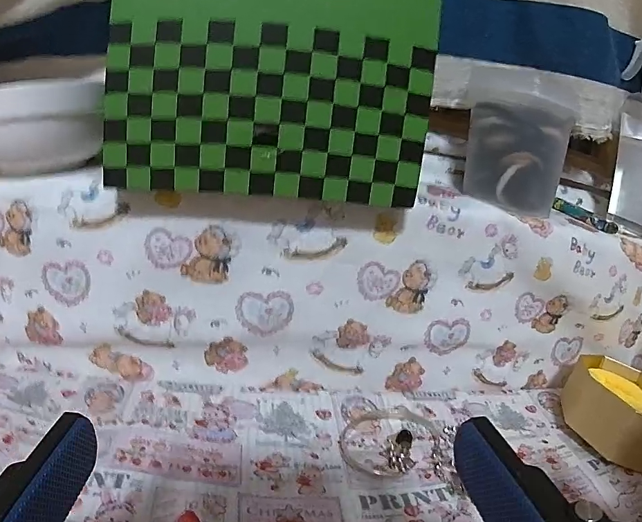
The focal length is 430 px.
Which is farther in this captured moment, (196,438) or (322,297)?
(322,297)

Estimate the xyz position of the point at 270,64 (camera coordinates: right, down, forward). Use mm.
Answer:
(-23, -98, 195)

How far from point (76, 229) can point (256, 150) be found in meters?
0.12

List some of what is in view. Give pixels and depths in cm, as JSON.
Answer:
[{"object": "green checkered tissue box", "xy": [271, 79], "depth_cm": 19.8}]

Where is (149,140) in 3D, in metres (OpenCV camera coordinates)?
(-0.086, -0.063, 0.199)

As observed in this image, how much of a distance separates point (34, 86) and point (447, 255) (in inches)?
10.82

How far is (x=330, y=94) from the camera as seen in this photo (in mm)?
205

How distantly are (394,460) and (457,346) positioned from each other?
0.340 feet

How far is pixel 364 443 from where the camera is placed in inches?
9.67

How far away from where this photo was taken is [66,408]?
22.1 centimetres

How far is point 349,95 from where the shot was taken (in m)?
0.21

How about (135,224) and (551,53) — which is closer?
(135,224)

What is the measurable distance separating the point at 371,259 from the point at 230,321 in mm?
97

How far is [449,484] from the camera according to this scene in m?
0.21

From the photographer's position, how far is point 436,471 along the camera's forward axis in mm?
226

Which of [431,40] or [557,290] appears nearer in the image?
[431,40]

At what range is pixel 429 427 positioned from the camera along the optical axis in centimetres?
26.6

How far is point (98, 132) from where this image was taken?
0.774ft
